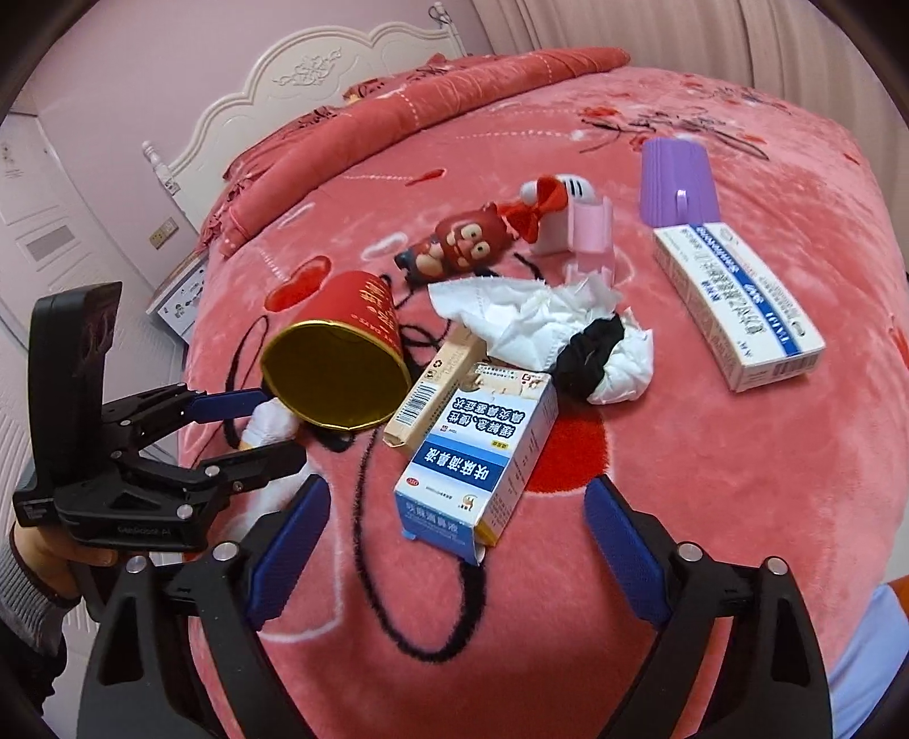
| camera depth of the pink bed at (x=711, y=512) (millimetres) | 99 |
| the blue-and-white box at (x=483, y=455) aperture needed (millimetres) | 43 |
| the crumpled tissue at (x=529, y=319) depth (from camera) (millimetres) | 137 |
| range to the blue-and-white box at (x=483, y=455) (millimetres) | 122 |
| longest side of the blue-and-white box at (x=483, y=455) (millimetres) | 78 |
